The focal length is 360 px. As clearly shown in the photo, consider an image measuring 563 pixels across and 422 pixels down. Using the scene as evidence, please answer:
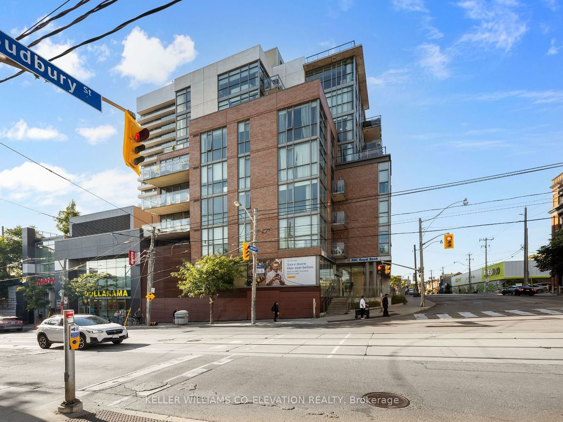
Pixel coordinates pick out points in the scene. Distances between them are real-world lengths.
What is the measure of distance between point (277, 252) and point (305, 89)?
1451cm

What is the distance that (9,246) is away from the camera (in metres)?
51.6

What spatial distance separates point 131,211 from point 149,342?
99.4ft

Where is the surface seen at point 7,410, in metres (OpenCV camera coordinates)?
(-5.19, 3.77, 6.73)

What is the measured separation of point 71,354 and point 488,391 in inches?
307

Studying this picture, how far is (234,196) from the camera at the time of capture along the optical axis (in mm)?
33648

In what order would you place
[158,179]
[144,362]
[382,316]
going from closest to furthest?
[144,362] → [382,316] → [158,179]

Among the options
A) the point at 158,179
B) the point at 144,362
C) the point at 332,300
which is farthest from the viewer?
the point at 158,179

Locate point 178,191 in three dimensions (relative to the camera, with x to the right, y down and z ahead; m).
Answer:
(-11.08, -2.14, 38.60)

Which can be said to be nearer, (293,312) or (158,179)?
(293,312)

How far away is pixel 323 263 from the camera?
3181 cm

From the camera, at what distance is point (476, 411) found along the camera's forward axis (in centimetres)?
590

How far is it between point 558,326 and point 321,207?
62.4 ft

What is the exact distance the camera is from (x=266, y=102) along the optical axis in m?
33.6

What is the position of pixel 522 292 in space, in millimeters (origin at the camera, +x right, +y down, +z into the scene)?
(28683, 9737, 43983)

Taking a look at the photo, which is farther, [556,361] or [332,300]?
[332,300]

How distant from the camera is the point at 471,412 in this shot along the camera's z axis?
5856 millimetres

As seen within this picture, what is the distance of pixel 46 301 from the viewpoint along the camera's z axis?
4094 centimetres

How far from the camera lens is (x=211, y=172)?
3564 centimetres

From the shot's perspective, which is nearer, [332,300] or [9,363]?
[9,363]

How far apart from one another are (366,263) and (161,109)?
145 feet

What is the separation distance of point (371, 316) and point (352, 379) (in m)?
19.8

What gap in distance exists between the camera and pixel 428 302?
38353 millimetres
